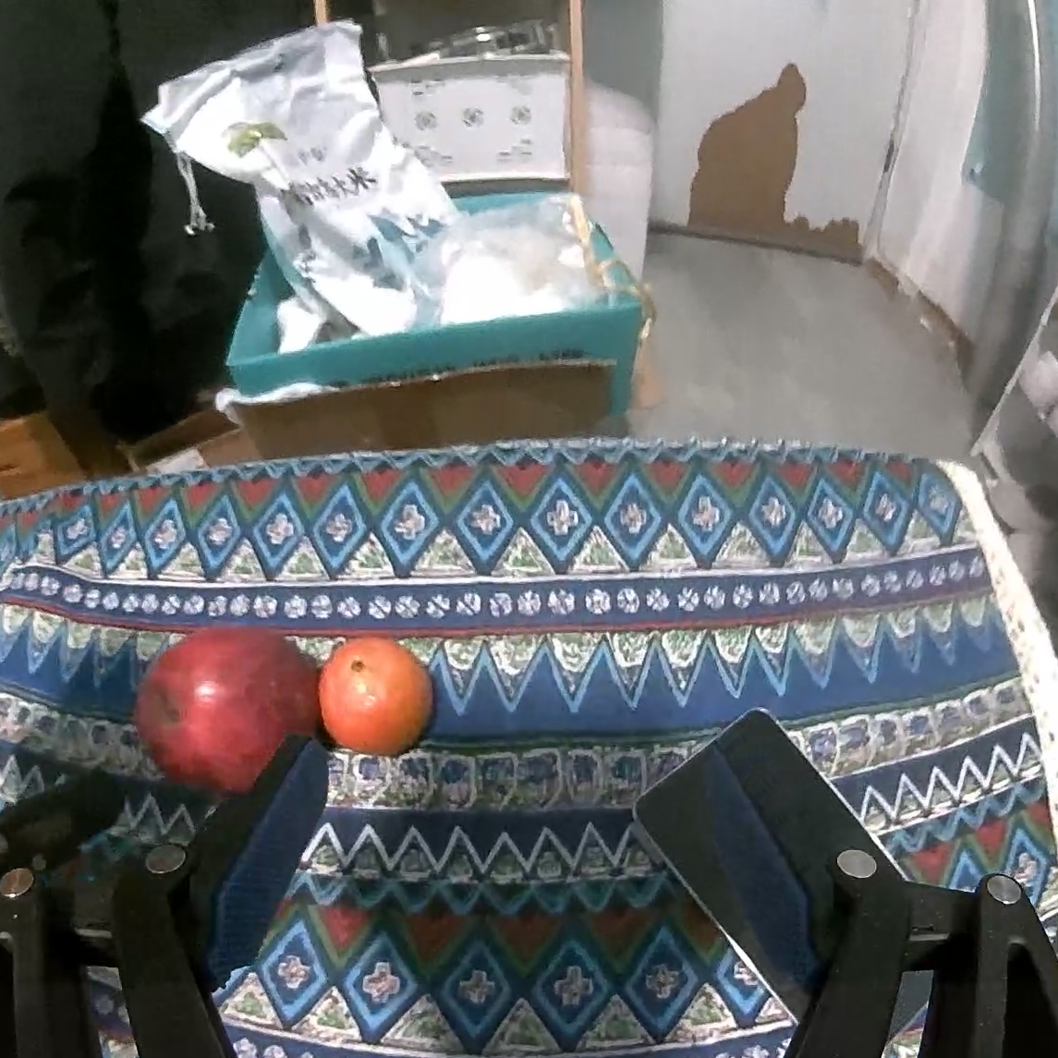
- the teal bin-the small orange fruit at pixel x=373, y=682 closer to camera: The small orange fruit
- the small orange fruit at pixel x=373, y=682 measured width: 1.7 in
